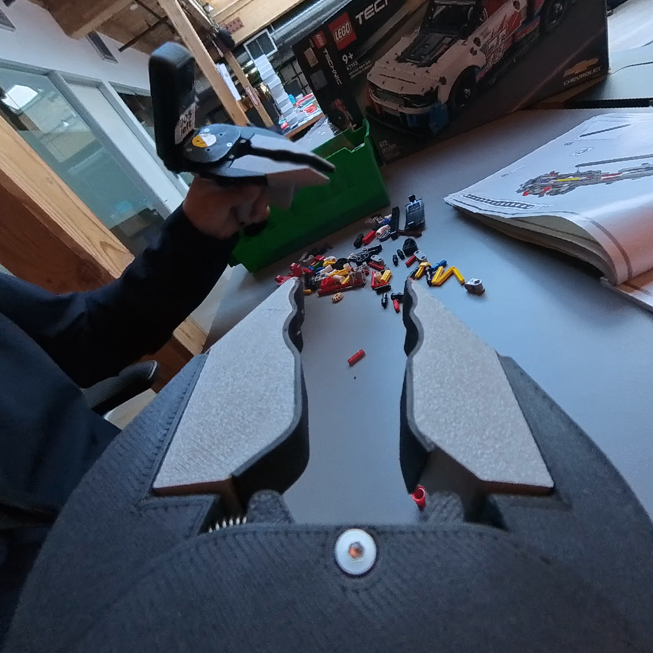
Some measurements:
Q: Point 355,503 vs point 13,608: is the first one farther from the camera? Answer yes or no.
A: No.
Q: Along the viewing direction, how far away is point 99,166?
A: Approximately 401.3 cm.
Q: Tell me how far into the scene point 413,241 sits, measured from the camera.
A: Approximately 36.3 cm.
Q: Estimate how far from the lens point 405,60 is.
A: Approximately 56.3 cm.
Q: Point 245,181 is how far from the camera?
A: Approximately 35.7 cm.
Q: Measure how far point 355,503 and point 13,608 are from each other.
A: Approximately 23.0 cm.
